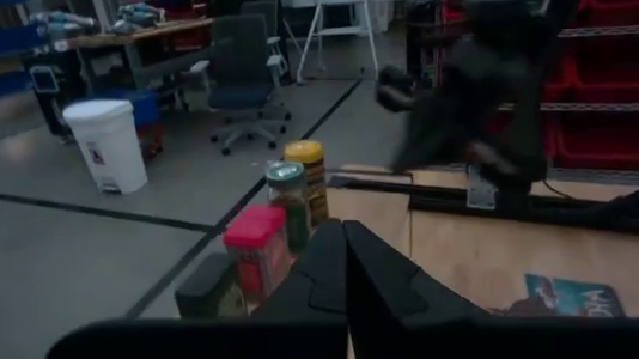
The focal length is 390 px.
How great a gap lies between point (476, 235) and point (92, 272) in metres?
1.934

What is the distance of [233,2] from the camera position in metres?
4.280

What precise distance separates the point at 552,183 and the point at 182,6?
493.0 centimetres

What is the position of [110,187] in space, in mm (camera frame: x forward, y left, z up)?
(2689, 1478, -55)

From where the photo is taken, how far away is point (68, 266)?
6.554 feet

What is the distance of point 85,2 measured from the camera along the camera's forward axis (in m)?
5.346

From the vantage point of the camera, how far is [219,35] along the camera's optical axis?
132.32 inches

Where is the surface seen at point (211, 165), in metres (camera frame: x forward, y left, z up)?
(3.018, 0.852, 0.109)

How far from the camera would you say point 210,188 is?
268.6 centimetres

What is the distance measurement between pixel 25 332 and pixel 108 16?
5217 millimetres

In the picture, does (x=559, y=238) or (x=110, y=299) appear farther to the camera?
(x=110, y=299)

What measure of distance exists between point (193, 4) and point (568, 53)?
4.186 meters

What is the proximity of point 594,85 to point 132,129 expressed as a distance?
2.703m

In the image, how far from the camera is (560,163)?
1883 mm

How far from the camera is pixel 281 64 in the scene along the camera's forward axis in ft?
10.966

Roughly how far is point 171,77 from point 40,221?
201.4 centimetres

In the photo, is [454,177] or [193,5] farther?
[193,5]

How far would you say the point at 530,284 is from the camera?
0.578 m

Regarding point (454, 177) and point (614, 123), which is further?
point (614, 123)

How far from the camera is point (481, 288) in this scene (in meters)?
0.583

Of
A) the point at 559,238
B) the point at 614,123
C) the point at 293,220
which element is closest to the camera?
the point at 293,220

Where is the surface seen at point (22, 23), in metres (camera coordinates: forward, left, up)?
(4.805, 3.843, 2.016)

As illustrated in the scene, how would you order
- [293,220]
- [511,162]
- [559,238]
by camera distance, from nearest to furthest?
[511,162]
[293,220]
[559,238]
